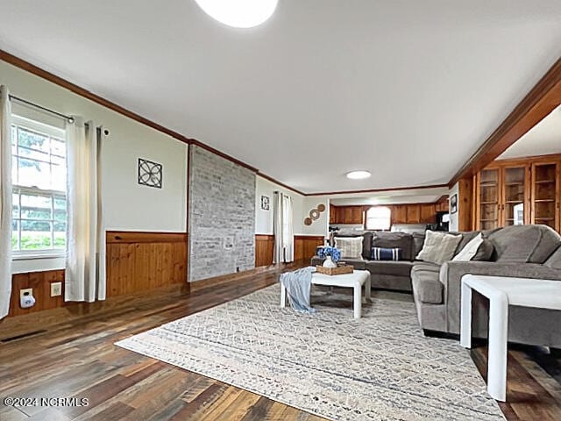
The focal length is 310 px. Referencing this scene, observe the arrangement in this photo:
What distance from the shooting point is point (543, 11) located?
6.02 ft

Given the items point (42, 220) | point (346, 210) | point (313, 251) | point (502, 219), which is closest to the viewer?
point (42, 220)

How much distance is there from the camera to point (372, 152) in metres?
5.00

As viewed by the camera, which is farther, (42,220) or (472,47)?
(42,220)

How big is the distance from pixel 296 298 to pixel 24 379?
236cm

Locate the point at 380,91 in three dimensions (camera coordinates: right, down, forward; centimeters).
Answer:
(96, -114, 294)

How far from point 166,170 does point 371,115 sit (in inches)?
109

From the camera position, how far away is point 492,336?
1.60 metres

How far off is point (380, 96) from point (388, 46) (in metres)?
0.84

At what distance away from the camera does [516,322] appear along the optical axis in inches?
86.4

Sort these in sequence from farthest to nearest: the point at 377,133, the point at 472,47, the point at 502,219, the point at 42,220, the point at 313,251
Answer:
the point at 313,251 > the point at 502,219 > the point at 377,133 > the point at 42,220 > the point at 472,47

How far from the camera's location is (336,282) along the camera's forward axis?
3.17 metres

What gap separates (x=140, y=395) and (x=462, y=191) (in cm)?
656

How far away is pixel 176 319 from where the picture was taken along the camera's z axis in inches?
118

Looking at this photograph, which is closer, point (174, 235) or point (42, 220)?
point (42, 220)

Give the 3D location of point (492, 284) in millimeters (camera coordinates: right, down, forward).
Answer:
(1241, 434, 1793)

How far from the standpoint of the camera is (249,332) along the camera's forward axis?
2.62m

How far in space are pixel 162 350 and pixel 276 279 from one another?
3602mm

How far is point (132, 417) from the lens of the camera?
1.42 m

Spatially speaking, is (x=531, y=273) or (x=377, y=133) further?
(x=377, y=133)

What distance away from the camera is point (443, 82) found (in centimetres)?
272

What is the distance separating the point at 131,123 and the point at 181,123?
588mm

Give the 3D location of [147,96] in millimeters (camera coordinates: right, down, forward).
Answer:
(-1384, -1183, 3188)
